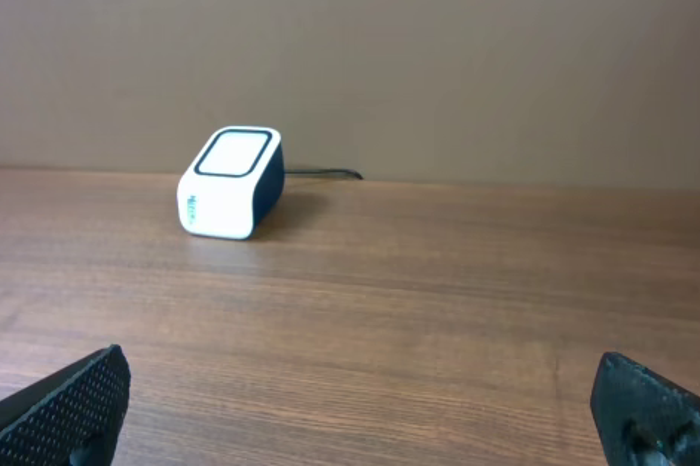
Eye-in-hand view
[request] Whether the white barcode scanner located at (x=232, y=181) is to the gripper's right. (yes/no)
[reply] no
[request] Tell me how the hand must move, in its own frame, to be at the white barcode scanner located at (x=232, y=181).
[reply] 136 millimeters left, 122 millimeters down and 388 millimeters forward
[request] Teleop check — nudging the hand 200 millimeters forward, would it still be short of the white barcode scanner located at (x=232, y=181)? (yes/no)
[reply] yes
